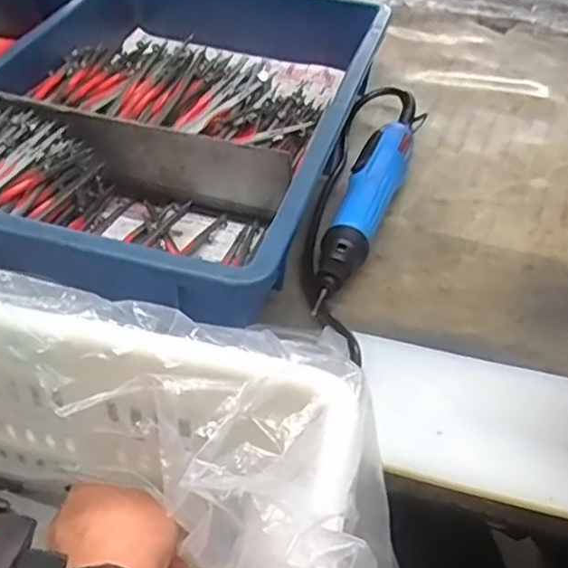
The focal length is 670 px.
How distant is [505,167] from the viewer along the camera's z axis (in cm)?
60.6

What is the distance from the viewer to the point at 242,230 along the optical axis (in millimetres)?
513

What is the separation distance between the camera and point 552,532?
0.383 metres

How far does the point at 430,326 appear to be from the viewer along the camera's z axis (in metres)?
0.457

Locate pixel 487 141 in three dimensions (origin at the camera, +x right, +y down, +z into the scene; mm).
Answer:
(190, -133, 645)

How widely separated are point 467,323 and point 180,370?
234 millimetres

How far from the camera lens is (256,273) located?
37.6 centimetres

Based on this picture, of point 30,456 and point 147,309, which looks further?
point 30,456

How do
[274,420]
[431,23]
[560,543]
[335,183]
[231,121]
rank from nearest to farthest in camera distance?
1. [274,420]
2. [560,543]
3. [231,121]
4. [335,183]
5. [431,23]

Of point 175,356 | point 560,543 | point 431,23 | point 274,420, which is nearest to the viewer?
point 274,420

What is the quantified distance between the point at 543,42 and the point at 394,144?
15.29 inches

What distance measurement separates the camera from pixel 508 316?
47.7 centimetres

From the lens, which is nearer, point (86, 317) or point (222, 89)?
point (86, 317)

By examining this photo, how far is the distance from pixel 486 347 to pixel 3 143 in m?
0.360

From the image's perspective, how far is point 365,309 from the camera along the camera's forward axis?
465 mm

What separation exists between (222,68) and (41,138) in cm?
16.4

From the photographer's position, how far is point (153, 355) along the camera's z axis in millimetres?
308

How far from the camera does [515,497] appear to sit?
36.4 centimetres

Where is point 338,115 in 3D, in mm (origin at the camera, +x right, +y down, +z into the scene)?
(42, -131, 529)

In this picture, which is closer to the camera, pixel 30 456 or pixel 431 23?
pixel 30 456

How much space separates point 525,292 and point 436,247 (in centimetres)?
7.4

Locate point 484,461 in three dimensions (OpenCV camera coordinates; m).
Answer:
(0.110, 0.098, 0.375)

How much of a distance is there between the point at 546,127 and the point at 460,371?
355mm
